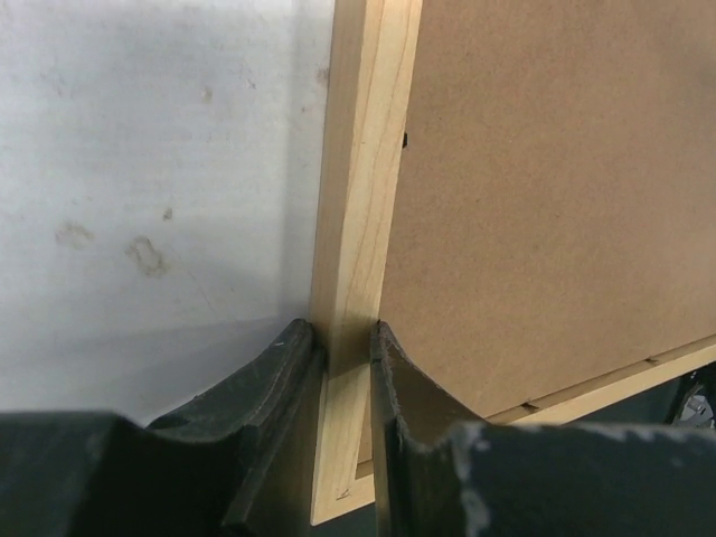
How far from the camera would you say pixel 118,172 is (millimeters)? 107 millimeters
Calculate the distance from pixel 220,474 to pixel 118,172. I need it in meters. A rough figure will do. 0.08 meters
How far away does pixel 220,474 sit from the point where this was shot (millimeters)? 49 millimeters
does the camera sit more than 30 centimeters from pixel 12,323 Nope
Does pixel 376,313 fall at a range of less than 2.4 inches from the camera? Nope
